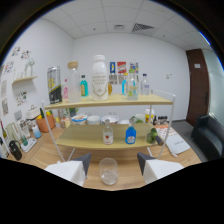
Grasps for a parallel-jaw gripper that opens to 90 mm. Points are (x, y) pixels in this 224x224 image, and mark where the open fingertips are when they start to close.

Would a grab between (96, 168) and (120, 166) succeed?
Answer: Yes

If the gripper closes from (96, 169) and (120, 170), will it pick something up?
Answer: Yes

